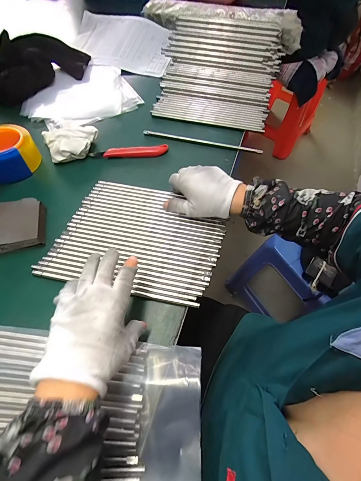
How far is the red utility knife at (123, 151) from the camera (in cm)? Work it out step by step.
Opposite edges: (89, 156), (168, 150)
Real size parallel to the image plane ~ 15.4 cm
Size in pixels = sqrt((168 - 89)**2 + (156 - 150)**2) = 79 px
Focal length ~ 250 px
Distance = focal length * real size / size in pixels = 250 * 15.4 / 79 = 48.7 cm
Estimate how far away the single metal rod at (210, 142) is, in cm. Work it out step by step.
Opposite edges: (143, 132), (262, 152)
Real size parallel to the image plane ~ 24.6 cm
Size in pixels = sqrt((262 - 143)**2 + (152 - 132)**2) = 121 px
Distance = focal length * real size / size in pixels = 250 * 24.6 / 121 = 50.8 cm
